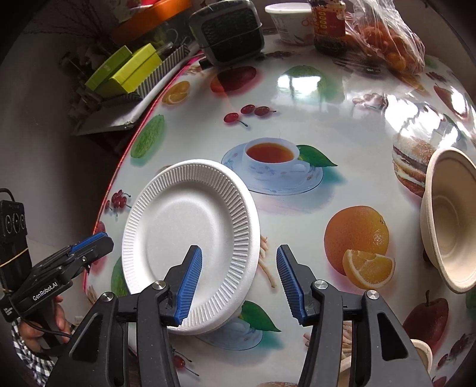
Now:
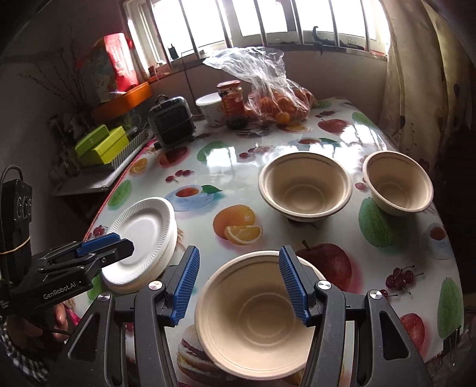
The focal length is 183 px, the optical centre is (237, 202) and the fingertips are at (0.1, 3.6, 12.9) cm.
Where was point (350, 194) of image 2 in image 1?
out of view
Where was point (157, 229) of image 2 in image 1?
[218, 226]
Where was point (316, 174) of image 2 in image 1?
[464, 192]
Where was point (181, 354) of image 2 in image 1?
out of view
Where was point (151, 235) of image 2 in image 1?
[207, 237]
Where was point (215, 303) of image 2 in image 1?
out of view
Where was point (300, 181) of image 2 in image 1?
[445, 191]
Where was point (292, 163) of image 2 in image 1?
[449, 164]
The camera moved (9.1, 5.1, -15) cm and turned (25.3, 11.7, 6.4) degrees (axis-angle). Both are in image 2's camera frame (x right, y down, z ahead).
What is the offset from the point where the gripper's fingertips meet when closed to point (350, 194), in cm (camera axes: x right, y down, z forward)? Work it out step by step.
Same point in image 1: out of view, so can't triangulate
Depth by eye: about 20.0 cm
Right of the camera: about 14.2 cm
Down from the camera: about -1.0 cm
From the fingertips = (right, down, depth) - fingertips = (14.2, -1.0, 20.0) - (0.1, 3.6, 12.9) = (14.1, -4.6, 7.1) cm
If I closed now, would that point be between the fingertips? no
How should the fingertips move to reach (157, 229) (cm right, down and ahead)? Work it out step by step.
Same point in image 1: (218, 226)
Lens distortion: small
With the camera's turn undone = (218, 226) rotated by (-25.3, -11.7, -6.4) degrees = (180, 329)
Disparity in y = 329 - 229 = 100 px
Pixels from centre = 329 - 202 = 127 px
Depth = (focal length * move down - pixels from centre * move ahead) / disparity = (183 * 5.1 - 127 * (-15)) / 100 = (933.3 - (-1905)) / 100 = 2838.3 / 100 = 28.4 cm
Right of the camera: about -13.4 cm
Down from the camera: about 4.5 cm
From the fingertips = (right, down, depth) - fingertips = (-13.4, 4.5, 28.4) - (0.1, 3.6, 12.9) = (-13.5, 0.9, 15.5) cm
If I closed now, would that point be between the fingertips? no
